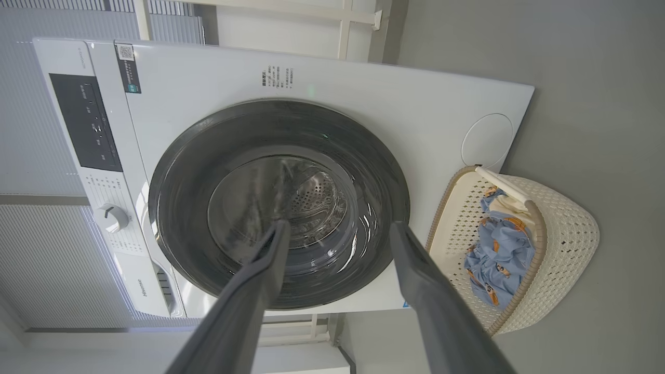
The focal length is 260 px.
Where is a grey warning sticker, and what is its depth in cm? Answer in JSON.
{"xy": [123, 48], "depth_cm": 33.7}
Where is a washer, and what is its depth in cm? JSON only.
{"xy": [229, 139], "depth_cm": 36.9}
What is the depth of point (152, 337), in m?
1.455
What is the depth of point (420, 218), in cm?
53.9
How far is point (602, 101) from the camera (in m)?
0.343
